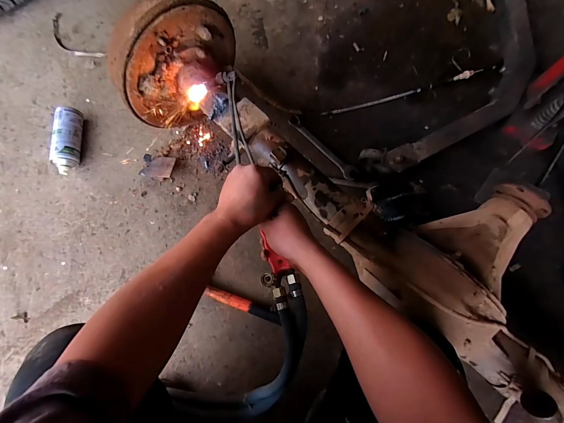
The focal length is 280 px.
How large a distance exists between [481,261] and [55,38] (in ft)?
4.189

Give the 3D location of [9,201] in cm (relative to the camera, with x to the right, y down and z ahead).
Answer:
(-74.2, -2.8, 77.0)

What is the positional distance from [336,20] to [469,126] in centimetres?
51.0

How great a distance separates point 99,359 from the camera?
260 millimetres

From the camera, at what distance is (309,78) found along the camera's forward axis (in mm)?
833

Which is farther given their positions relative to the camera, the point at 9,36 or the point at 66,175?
the point at 9,36

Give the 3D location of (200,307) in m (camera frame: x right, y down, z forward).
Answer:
(-0.203, 0.238, 0.702)

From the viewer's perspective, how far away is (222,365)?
2.206 ft

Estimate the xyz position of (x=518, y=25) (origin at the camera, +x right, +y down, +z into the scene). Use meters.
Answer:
(0.641, -0.503, 0.765)

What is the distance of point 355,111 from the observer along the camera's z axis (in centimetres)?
79.0

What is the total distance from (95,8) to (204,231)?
97.9cm

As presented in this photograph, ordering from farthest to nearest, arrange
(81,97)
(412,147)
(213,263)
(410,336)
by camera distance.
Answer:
(81,97), (412,147), (213,263), (410,336)

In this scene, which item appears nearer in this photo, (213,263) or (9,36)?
(213,263)

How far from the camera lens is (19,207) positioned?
2.522ft

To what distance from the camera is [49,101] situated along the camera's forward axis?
0.840m

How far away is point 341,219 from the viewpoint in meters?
0.549

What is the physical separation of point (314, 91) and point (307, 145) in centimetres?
16.7

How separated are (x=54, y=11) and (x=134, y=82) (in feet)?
2.108

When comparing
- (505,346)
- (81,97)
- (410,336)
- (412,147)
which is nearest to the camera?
(410,336)

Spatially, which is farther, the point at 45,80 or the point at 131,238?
the point at 45,80

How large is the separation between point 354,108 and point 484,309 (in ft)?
1.917

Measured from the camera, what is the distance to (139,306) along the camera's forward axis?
29.9 centimetres

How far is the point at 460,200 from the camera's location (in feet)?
2.353
